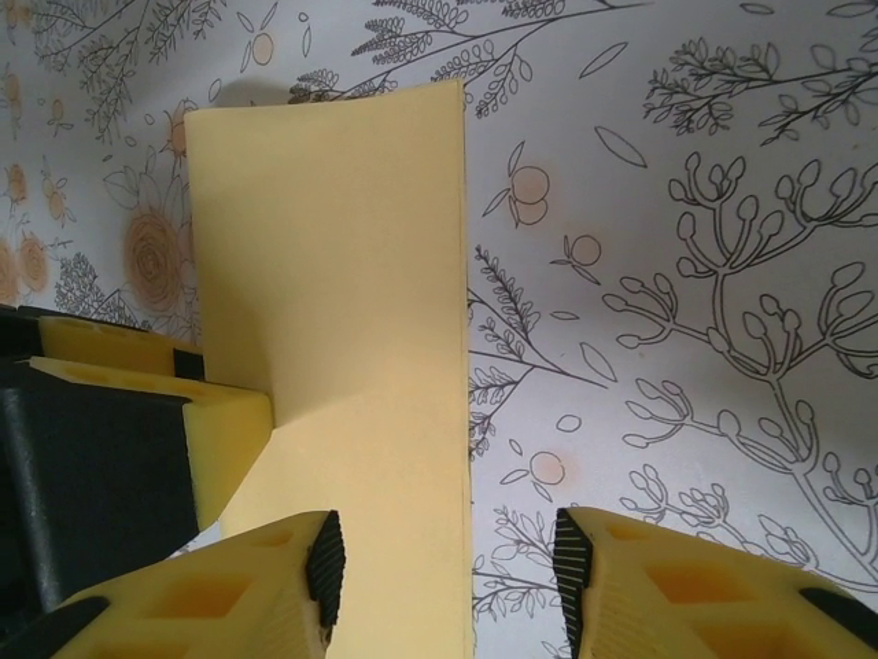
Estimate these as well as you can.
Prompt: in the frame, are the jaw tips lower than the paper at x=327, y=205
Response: yes

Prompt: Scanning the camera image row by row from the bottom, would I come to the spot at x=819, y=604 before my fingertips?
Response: yes

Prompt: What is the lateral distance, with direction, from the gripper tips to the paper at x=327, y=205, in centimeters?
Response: 3.4 centimeters left

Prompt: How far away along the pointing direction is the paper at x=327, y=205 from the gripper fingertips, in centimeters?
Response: roughly 8.7 centimeters

